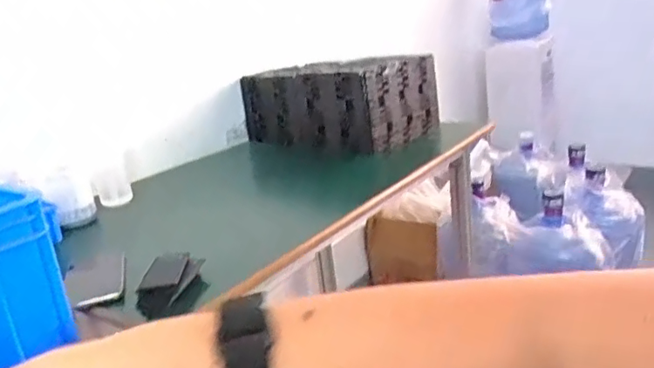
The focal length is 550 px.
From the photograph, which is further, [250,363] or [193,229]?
[193,229]

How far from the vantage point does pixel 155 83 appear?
4.048 ft

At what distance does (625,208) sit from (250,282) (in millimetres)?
1280

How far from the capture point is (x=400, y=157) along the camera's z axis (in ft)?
4.297

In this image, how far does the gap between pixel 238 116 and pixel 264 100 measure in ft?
0.280

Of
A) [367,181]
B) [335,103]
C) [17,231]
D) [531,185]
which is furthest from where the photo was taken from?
[531,185]

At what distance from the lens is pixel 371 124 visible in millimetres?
1215

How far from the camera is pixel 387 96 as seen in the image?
1173 millimetres

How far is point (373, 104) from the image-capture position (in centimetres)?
117.3

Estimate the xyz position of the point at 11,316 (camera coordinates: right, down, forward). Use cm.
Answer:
(-33.6, 14.2, 59.0)

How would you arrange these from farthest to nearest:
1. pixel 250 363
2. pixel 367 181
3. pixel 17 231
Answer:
pixel 367 181 > pixel 17 231 > pixel 250 363

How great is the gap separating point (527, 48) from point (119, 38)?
4.808ft

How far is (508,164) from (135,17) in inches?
53.41

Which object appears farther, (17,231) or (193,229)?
(193,229)

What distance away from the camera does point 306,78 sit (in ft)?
4.062

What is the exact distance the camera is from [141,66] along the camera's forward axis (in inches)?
48.59

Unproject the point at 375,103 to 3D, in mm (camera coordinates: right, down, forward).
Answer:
(102, -171, 1171)

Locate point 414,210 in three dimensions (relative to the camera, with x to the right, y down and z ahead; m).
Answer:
(0.295, 0.090, 1.863)

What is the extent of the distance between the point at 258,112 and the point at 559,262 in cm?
93.2

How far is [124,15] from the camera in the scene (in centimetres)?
127.2

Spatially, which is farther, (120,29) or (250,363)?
(120,29)

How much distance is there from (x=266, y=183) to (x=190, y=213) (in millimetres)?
201

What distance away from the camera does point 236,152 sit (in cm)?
137.9
